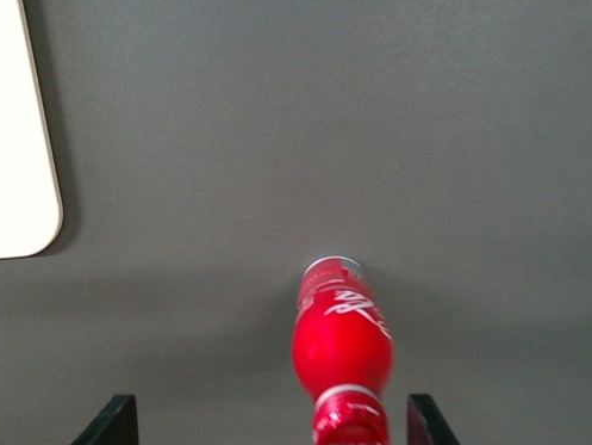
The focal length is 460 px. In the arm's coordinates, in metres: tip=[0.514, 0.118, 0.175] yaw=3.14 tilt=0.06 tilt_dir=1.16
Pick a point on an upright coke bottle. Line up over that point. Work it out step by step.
Upright coke bottle: pixel (342, 362)
Spot straight below the gripper: (289, 274)
Gap right in the image ≈ 0.028 m
Gap up in the image ≈ 0.001 m
Image right, in the arm's axes = (cos(yaw), sin(yaw)) = (cos(3.14), sin(3.14)) = (-1.000, 0.002)
Image up, in the arm's axes = (-sin(yaw), cos(yaw)) = (-0.002, -1.000)
Move = gap right × image right + gap up × image up = 0.028 × (-1.000, 0.002) + 0.001 × (-0.002, -1.000) = (-0.028, -0.001) m
Target = tip + move = (0.514, 0.118) + (-0.028, -0.001) = (0.486, 0.117) m
Distance to move = √((-0.028)² + (-0.001)²) = 0.028 m
Already lined up (within 0.02 m)? 0.028 ≥ 0.02, so no
